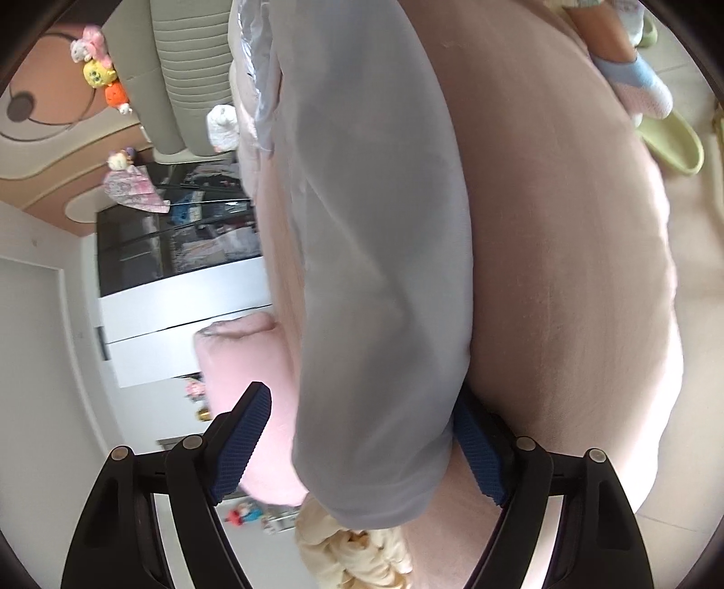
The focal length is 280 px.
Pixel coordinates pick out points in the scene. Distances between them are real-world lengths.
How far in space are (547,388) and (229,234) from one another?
7.021 ft

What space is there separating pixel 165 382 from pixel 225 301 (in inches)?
38.32

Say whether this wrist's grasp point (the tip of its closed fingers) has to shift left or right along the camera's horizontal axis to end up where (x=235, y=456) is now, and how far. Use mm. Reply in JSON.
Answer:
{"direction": "left", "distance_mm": 35}

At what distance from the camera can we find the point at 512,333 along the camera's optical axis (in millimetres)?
74

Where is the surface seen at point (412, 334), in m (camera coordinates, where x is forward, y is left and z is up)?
(0.080, -0.016, -0.008)

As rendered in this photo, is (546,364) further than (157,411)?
No

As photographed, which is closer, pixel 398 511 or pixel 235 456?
pixel 235 456

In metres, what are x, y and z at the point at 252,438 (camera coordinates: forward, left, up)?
(0.078, 0.034, -0.043)

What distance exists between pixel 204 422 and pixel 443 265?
2.666m

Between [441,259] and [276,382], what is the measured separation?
893 mm

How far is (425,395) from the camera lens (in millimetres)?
83

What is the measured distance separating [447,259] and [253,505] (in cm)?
300.4

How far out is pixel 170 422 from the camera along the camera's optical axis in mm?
1946

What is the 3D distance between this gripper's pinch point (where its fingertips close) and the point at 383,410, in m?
0.046

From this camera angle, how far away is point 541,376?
65mm

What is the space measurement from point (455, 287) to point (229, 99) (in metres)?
1.185

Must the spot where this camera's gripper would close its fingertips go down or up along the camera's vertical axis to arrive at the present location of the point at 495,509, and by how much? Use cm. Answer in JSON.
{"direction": "down", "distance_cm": 5.4}

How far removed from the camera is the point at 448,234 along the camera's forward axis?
0.242 ft

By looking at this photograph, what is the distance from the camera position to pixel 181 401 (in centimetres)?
197.4

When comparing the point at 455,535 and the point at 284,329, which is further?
the point at 284,329

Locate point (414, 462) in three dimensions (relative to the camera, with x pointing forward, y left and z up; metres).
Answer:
(0.091, -0.021, -0.059)

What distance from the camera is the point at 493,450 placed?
0.061m

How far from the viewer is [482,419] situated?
0.076m

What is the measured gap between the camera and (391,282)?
0.079m

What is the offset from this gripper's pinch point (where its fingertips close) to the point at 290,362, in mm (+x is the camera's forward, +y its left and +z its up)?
(765, 225, -154)

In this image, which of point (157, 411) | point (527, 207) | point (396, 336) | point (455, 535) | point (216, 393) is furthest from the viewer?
point (157, 411)

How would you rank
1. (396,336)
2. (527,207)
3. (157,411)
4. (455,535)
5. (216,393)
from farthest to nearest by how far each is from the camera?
(157,411) → (216,393) → (455,535) → (396,336) → (527,207)
